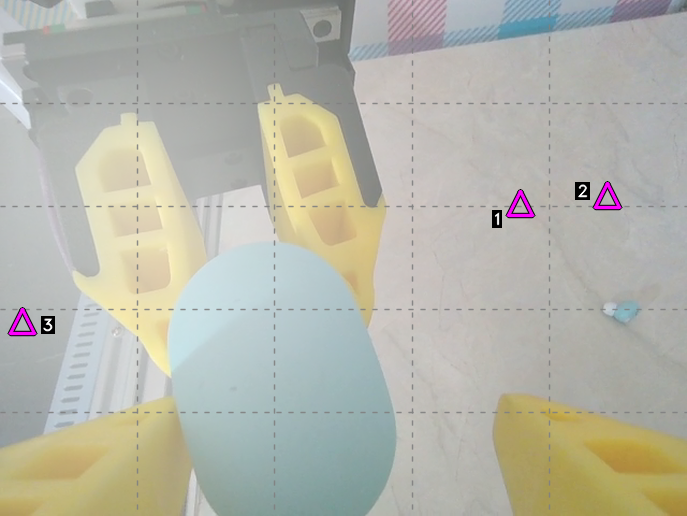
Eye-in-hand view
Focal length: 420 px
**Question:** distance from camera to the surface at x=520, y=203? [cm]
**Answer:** 44.9

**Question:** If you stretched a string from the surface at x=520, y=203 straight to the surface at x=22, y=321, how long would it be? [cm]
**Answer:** 54.6

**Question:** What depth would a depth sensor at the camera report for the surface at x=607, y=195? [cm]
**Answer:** 44.1

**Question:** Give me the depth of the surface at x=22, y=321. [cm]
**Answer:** 44.5

